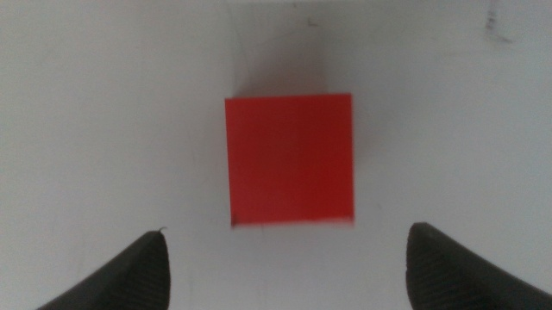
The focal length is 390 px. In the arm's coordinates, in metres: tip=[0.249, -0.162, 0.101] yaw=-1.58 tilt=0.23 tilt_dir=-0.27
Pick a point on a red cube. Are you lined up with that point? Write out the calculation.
Red cube: pixel (288, 132)
Spot straight below the gripper: (284, 216)
Offset right in the image ≈ 0.003 m
Offset up in the image ≈ 0.033 m
Image right, in the arm's axes = (cos(yaw), sin(yaw)) = (cos(-1.58), sin(-1.58)) = (-0.009, -1.000)
Image up, in the arm's axes = (-sin(yaw), cos(yaw)) = (1.000, -0.009)
Move = offset right * image right + offset up * image up = 0.003 * (-0.009, -1.000) + 0.033 * (1.000, -0.009) = (0.033, -0.003) m
New position = tip + move = (0.249, -0.162) + (0.033, -0.003) = (0.282, -0.165) m
Length of the move = sqrt(0.033^2 + (-0.003)^2) = 0.033 m
Lined up (within 0.02 m)? 0.033 >= 0.02, so no
